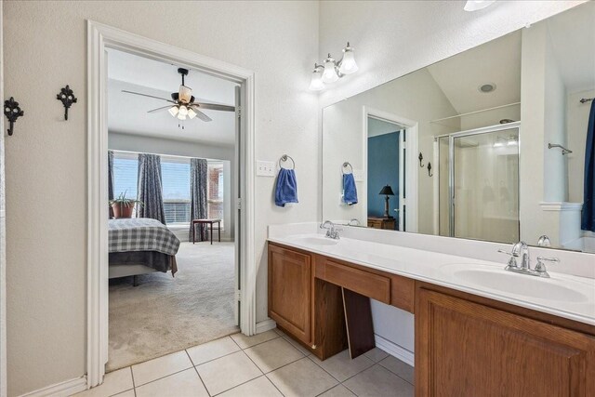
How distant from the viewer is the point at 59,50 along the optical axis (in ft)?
4.79

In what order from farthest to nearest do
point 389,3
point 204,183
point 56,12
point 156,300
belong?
point 204,183 → point 156,300 → point 389,3 → point 56,12

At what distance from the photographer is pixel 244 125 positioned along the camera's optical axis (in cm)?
212

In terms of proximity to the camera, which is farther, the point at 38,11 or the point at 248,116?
the point at 248,116

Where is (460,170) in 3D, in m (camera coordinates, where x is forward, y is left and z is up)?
(1.60, -0.96, 0.16)

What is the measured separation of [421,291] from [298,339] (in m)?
1.14

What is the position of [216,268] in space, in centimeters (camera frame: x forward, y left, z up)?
(414, 124, -106)

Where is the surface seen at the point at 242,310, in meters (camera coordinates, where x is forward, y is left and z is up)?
(2.18, 0.44, -0.90)

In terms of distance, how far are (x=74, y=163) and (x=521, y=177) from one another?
7.72 feet

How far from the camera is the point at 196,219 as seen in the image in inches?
259

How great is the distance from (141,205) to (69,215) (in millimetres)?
4895

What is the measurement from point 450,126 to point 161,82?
3.38m

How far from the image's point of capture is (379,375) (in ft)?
5.47

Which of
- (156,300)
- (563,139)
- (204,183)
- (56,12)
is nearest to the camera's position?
(563,139)

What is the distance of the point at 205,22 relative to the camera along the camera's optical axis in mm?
1930

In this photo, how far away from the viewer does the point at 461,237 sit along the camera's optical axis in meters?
1.54

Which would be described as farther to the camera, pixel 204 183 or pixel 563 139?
pixel 204 183

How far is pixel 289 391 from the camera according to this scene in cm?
151

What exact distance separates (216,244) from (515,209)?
19.3ft

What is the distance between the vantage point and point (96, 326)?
1.57 meters

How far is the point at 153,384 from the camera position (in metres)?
1.59

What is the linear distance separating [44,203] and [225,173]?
557 centimetres

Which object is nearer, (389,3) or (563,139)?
(563,139)
